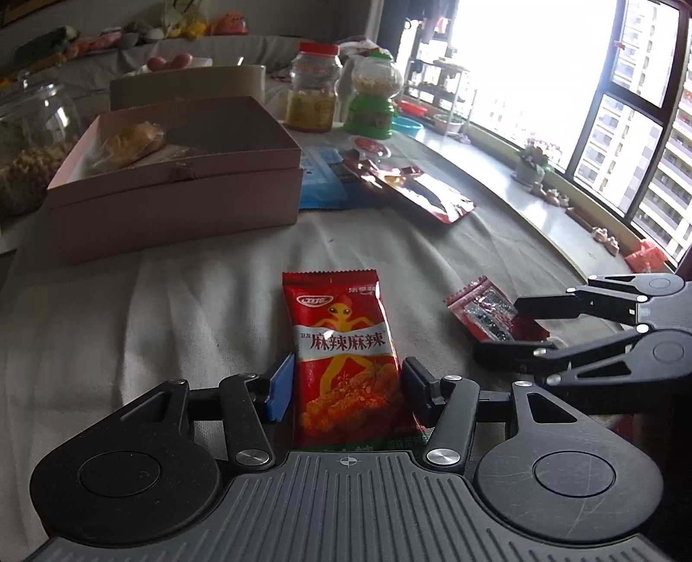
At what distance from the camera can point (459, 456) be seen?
61mm

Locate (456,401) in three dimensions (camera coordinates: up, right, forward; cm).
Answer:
(-3.3, 3.1, 8.5)

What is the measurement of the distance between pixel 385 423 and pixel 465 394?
0.050 metres

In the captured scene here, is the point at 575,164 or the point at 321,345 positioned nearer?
the point at 321,345

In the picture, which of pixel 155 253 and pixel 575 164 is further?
pixel 575 164

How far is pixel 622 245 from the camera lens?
1.783m

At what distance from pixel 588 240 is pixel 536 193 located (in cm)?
59.6

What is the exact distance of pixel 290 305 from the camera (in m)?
0.171

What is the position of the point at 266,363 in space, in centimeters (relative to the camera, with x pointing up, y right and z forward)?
(-4.1, -4.2, 16.1)

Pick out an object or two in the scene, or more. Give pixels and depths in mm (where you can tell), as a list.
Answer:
- open pink box (172,172): 186 mm
- glass jar (26,143)
- long red spicy-strip packet (346,354): 149 mm

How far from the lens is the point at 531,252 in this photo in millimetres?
306

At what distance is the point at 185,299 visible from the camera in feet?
0.597

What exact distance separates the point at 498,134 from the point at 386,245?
3150mm

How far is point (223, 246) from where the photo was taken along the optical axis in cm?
22.8

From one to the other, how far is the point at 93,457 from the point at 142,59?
2164 mm

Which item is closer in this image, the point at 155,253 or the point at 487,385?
the point at 487,385

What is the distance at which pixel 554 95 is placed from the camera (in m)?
2.004

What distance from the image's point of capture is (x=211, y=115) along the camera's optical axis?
0.323 meters
